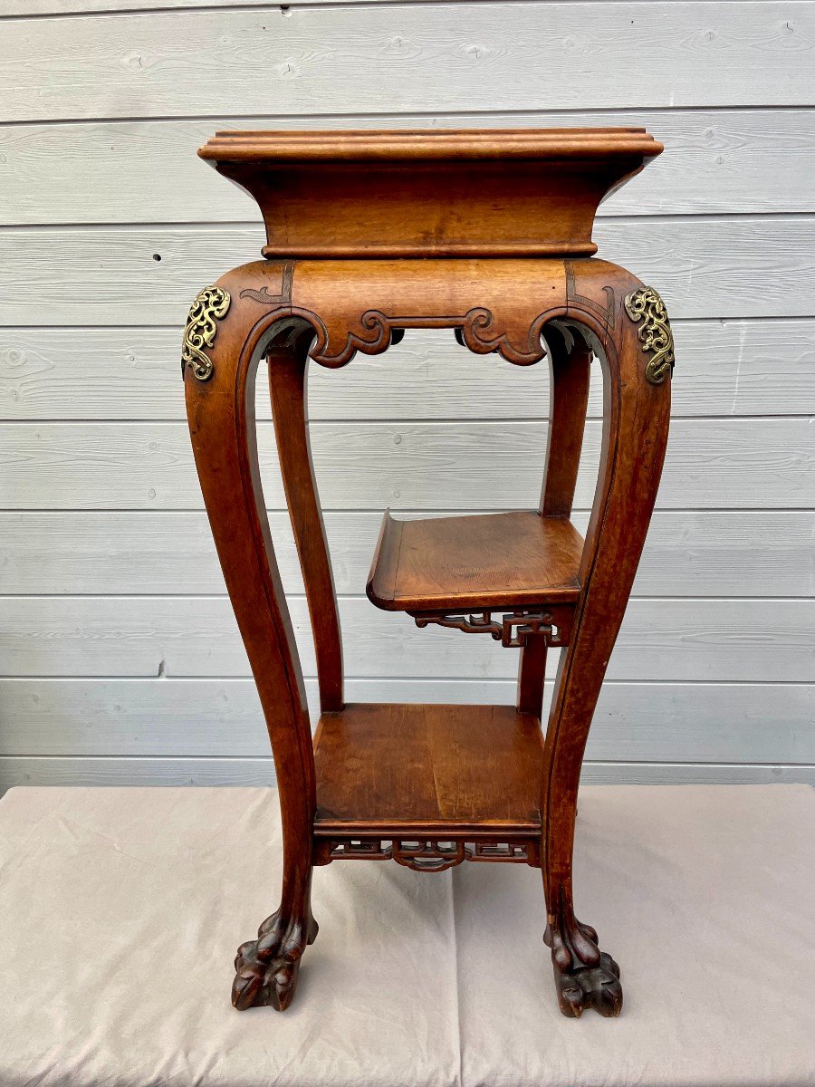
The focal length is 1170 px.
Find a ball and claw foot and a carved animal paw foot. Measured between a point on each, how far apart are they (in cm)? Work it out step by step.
Ball and claw foot: pixel (582, 971), depth ≈ 127.0 cm
Carved animal paw foot: pixel (272, 963), depth ≈ 128.1 cm
Gap in the image plane ≈ 34.0 cm
Depth gap = 128.1 - 127.0 = 1.1 cm
Total distance = √(gap in the image plane² + depth gap²) = √(34.0² + 1.1²) = 34.0 cm
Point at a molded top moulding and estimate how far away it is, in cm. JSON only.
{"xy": [429, 187], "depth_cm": 109.6}
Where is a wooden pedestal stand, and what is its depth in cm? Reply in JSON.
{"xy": [436, 572], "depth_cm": 123.4}
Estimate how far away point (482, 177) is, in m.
1.090
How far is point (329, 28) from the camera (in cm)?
150.9
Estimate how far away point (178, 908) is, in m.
1.442
